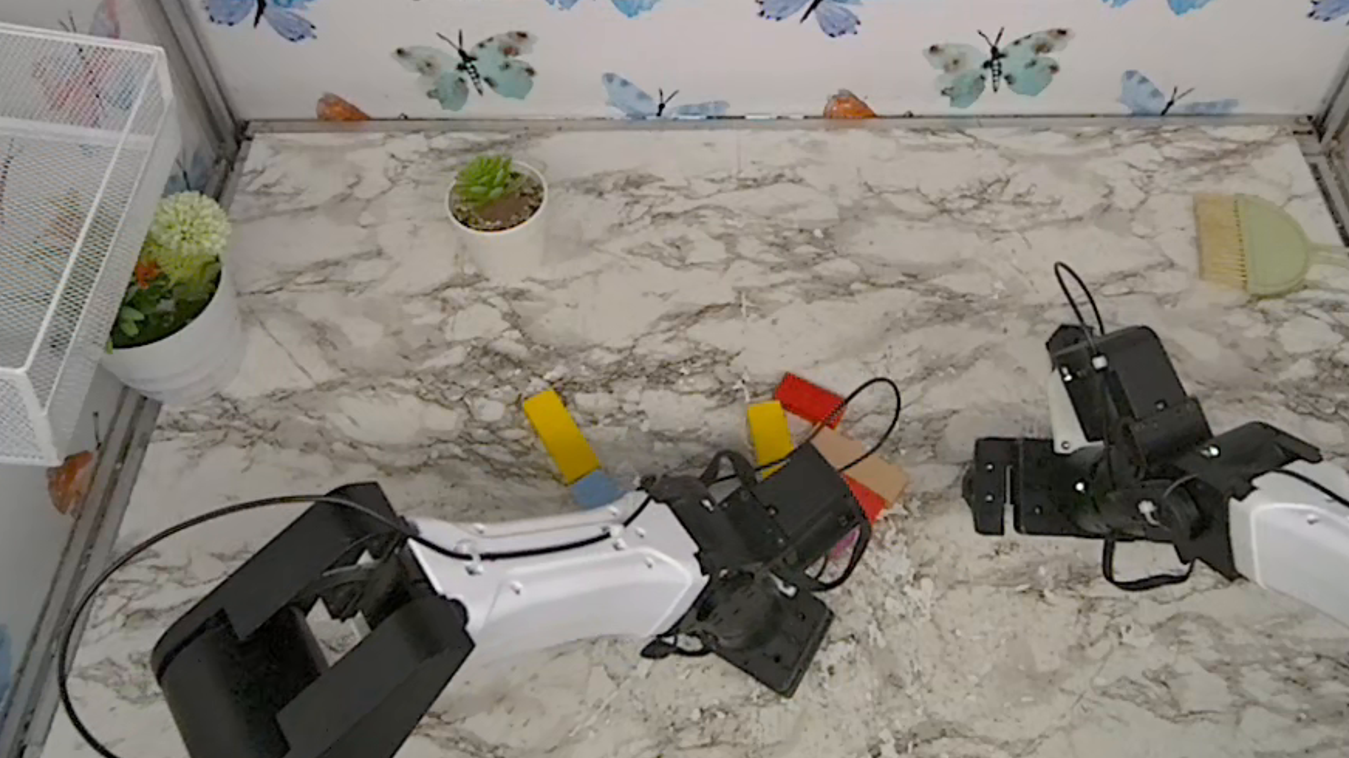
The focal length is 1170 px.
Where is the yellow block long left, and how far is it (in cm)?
(576, 460), 98.3 cm
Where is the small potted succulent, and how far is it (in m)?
(497, 201), 1.058 m
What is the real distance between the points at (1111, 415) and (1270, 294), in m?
0.478
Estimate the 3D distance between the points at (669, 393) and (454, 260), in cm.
25.7
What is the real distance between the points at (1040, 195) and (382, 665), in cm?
88.2
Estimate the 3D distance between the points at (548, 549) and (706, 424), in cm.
46.7
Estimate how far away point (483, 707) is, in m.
0.859
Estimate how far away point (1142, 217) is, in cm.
116.0
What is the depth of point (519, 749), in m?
0.842
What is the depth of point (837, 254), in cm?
113.1
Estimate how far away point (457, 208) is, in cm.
105.7
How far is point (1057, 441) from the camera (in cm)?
80.7
